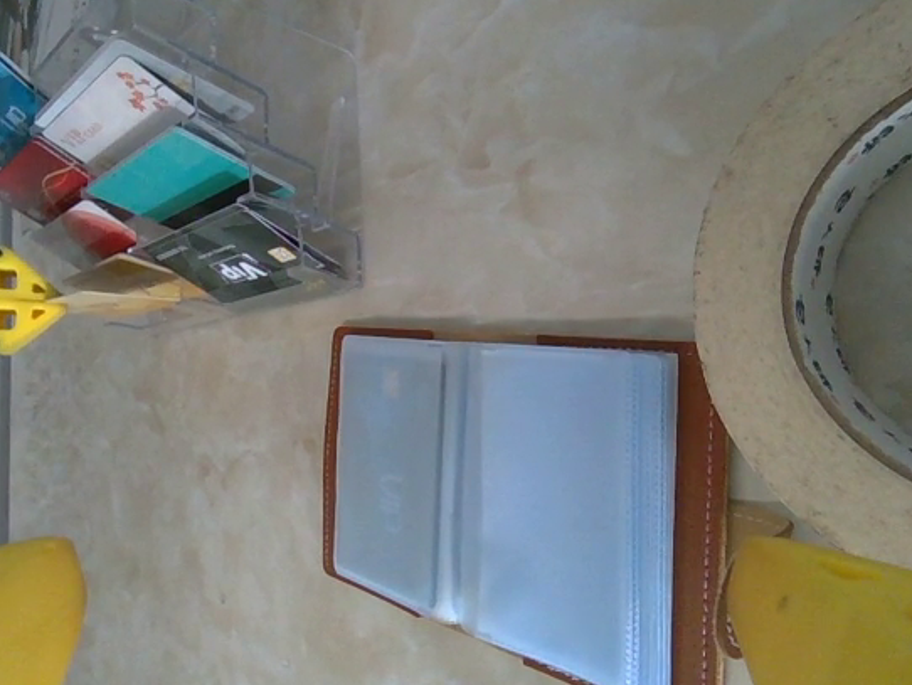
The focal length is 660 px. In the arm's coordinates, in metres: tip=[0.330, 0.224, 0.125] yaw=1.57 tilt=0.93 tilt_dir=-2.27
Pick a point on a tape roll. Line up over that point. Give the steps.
Tape roll: pixel (833, 298)
Where the gripper would land: (708, 486)
Gap right in the picture: about 0.029 m
Gap up in the picture: about 0.046 m
Picture right, in the arm's axes = (cos(yaw), sin(yaw)) = (cos(1.57), sin(1.57)) = (0.001, 1.000)
Picture up, in the arm's axes = (-sin(yaw), cos(yaw)) = (-1.000, 0.001)
Move = gap right * picture right + gap up * picture up = 0.029 * (0.001, 1.000) + 0.046 * (-1.000, 0.001) = (-0.046, 0.029) m
Target = tip + move = (0.330, 0.224) + (-0.046, 0.029) = (0.284, 0.253) m
Length of the move = sqrt((-0.046)^2 + 0.029^2) = 0.054 m
Already lined up (within 0.02 m)? 0.054 >= 0.02, so no
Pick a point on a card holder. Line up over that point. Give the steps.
Card holder: pixel (514, 510)
Where the gripper would land: (708, 486)
Gap right in the picture: about -0.058 m
Gap up in the picture: about -0.013 m
Picture right, in the arm's axes = (cos(yaw), sin(yaw)) = (cos(1.57), sin(1.57)) = (0.001, 1.000)
Picture up, in the arm's axes = (-sin(yaw), cos(yaw)) = (-1.000, 0.001)
Move = gap right * picture right + gap up * picture up = -0.058 * (0.001, 1.000) + (-0.013) * (-1.000, 0.001) = (0.013, -0.058) m
Target = tip + move = (0.330, 0.224) + (0.013, -0.058) = (0.343, 0.166) m
Length of the move = sqrt(0.013^2 + (-0.058)^2) = 0.059 m
Already lined up (within 0.02 m)? 0.059 >= 0.02, so no
